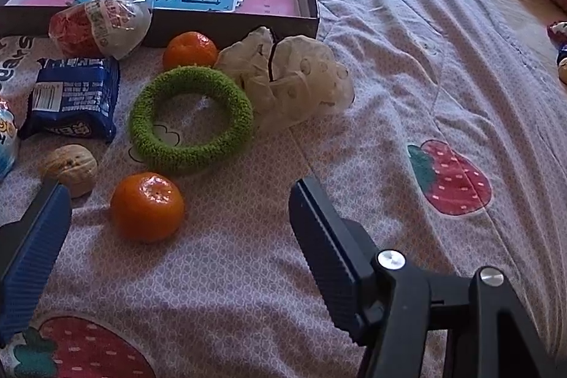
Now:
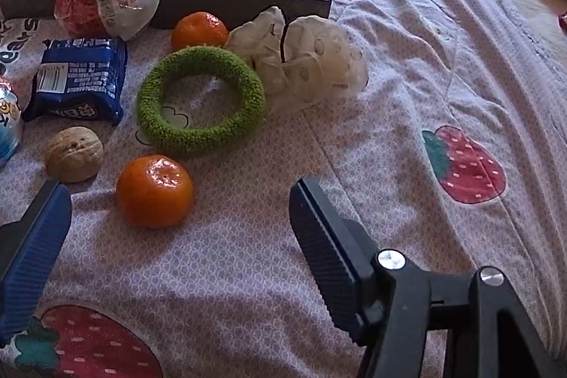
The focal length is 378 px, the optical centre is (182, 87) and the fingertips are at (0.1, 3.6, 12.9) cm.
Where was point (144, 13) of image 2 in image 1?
[137, 33]
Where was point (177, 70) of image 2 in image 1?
[168, 89]
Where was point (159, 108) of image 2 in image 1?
[151, 127]
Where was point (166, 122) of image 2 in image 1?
[158, 140]
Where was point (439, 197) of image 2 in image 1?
[424, 209]
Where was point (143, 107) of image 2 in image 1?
[135, 125]
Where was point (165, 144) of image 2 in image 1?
[157, 162]
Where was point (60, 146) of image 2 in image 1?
[56, 163]
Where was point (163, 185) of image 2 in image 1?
[156, 201]
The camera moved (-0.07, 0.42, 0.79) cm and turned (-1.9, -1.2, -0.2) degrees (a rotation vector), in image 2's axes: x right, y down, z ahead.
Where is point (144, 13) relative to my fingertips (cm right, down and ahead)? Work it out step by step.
Same point in image 1: (137, 33)
Lens distortion: small
Without the rotation = (137, 33) rotated by (1.9, 1.2, 0.2) degrees = (145, 20)
Parallax in y = 20 - 13 = 7 px, too small to triangulate
Depth: about 27.0 cm
Right of the camera = (x - centre x) * depth / focal length = (144 - 182) * 27.0 / 378 = -2.7 cm
Down from the camera = (y - centre y) * depth / focal length = (13 - 87) * 27.0 / 378 = -5.3 cm
From the fingertips = (right, down, depth) - fingertips = (-2.7, -5.3, 27.0) - (0.1, 3.6, 12.9) = (-2.8, -8.9, 14.1) cm
Between the fingers? no
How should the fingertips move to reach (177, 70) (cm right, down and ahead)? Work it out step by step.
Same point in image 1: (168, 89)
Lens distortion: small
Without the rotation = (168, 89) rotated by (1.9, 1.2, 0.2) degrees = (176, 76)
Parallax in y = 76 - 70 = 6 px, too small to triangulate
Depth: about 24.1 cm
Right of the camera = (x - centre x) * depth / focal length = (177 - 182) * 24.1 / 378 = -0.3 cm
Down from the camera = (y - centre y) * depth / focal length = (70 - 87) * 24.1 / 378 = -1.1 cm
From the fingertips = (right, down, depth) - fingertips = (-0.3, -1.1, 24.1) - (0.1, 3.6, 12.9) = (-0.4, -4.7, 11.2) cm
Between the fingers? no
